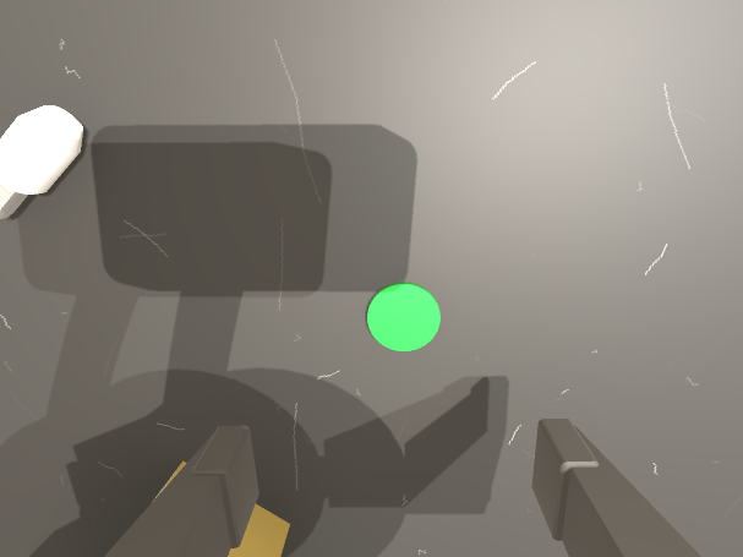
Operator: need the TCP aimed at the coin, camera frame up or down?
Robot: The answer is up.
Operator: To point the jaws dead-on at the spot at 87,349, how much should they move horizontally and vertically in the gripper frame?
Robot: Jog 0.094 m to the left and 0.012 m up.
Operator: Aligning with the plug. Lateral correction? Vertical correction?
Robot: Translate 0.086 m to the left and 0.070 m up.
